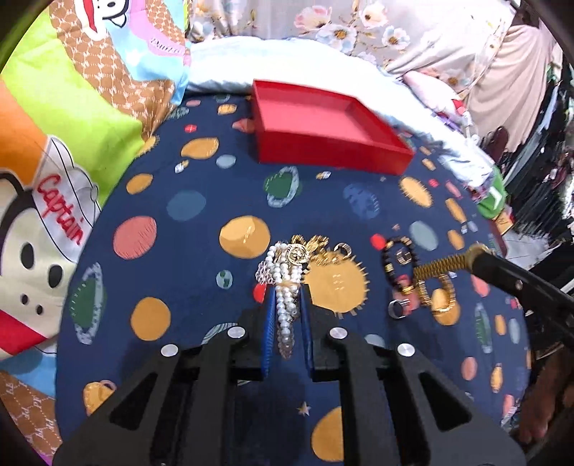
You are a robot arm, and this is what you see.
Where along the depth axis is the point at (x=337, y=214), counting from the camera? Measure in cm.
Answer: 24.1 centimeters
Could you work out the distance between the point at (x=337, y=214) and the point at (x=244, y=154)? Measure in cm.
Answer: 14.2 centimeters
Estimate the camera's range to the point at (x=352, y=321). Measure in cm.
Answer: 17.2 centimeters
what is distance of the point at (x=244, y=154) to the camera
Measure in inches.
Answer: 10.8 inches
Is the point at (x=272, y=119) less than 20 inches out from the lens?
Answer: yes
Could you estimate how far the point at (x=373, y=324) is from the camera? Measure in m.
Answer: 0.174 meters
